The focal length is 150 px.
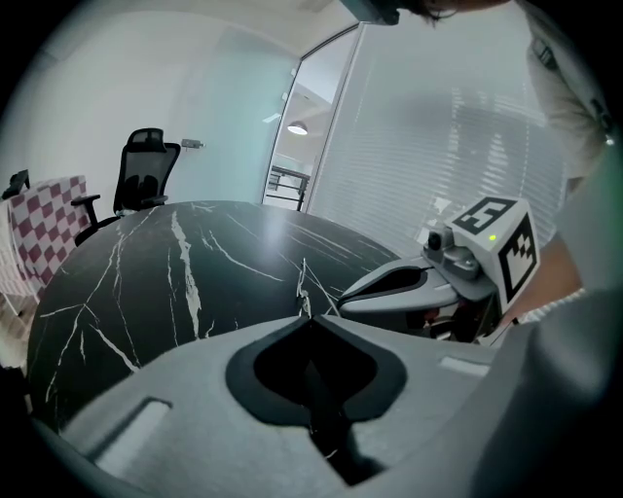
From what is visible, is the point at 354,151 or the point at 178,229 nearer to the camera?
the point at 178,229

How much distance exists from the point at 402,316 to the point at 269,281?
0.540 ft

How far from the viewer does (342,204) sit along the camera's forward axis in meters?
0.75

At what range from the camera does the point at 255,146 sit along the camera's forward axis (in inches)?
52.33

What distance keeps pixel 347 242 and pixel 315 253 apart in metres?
0.16

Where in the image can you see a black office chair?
(146, 175)

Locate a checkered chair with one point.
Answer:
(44, 219)

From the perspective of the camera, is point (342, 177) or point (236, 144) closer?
point (342, 177)

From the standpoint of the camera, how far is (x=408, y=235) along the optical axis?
51.1cm

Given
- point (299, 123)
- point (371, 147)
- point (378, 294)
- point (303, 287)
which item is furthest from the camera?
point (299, 123)

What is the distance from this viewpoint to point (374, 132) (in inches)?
22.34

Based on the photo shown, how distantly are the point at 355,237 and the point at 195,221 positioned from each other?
0.49 metres

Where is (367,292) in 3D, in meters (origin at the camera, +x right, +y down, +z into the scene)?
(0.061, 0.050, 0.153)

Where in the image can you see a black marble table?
(146, 283)

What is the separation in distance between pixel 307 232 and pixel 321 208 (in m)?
0.48

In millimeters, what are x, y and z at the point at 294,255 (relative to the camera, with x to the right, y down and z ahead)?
(-34, 16, 285)

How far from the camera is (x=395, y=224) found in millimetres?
547

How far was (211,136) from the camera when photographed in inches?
40.72

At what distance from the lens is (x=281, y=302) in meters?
0.17

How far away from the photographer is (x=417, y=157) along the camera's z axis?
1.476 ft
